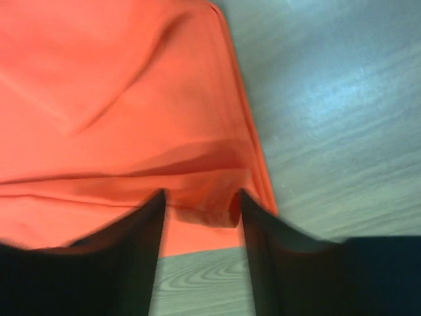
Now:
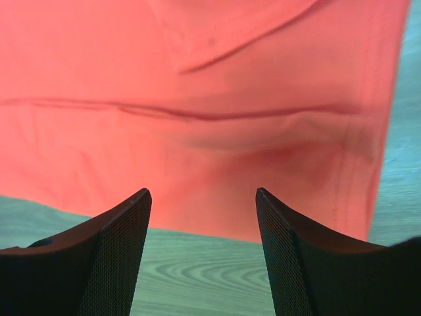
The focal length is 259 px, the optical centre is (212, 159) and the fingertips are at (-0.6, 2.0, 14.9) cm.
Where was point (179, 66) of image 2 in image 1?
[66, 130]
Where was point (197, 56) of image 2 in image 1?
[77, 121]
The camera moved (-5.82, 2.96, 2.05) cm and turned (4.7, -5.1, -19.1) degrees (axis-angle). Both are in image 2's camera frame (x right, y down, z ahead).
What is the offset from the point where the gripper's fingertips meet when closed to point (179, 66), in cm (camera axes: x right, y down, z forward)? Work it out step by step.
Same point in image 1: (66, 130)
Lens distortion: small
Without the rotation = (66, 130) rotated by (-4.7, 5.1, 19.1) degrees = (109, 112)
Parallax in x = 109 - 179 = -70 px
Pixels from centre = 109 - 212 = -103 px
Depth = (focal length * move right - pixels from centre * move ahead) / parallax = (259 * (-5.82) - (-103) * 2.05) / (-70) = (-1507.38 - (-211.15)) / (-70) = -1296.23 / (-70) = 18.5 cm
Right of the camera = (x - centre x) * depth / focal length = (179 - 212) * 18.5 / 259 = -2.4 cm
Down from the camera = (y - centre y) * depth / focal length = (66 - 159) * 18.5 / 259 = -6.6 cm
Offset = (right, down, depth) - fingertips = (-2.4, -6.6, 18.5) - (-0.6, 2.0, 14.9) = (-1.8, -8.6, 3.6) cm
Between the fingers? no
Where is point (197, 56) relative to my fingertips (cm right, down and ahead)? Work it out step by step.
Same point in image 1: (77, 121)
Lens distortion: small
Without the rotation = (77, 121) rotated by (-4.7, 5.1, 19.1) degrees = (122, 107)
Parallax in x = 122 - 197 = -75 px
Pixels from centre = 122 - 212 = -90 px
Depth = (focal length * move right - pixels from centre * move ahead) / parallax = (259 * (-5.82) - (-90) * 2.05) / (-75) = (-1507.38 - (-184.5)) / (-75) = -1322.88 / (-75) = 17.6 cm
Right of the camera = (x - centre x) * depth / focal length = (197 - 212) * 17.6 / 259 = -1.0 cm
Down from the camera = (y - centre y) * depth / focal length = (56 - 159) * 17.6 / 259 = -7.0 cm
Offset = (right, down, depth) - fingertips = (-1.0, -7.0, 17.6) - (-0.6, 2.0, 14.9) = (-0.4, -9.0, 2.7) cm
Between the fingers? no
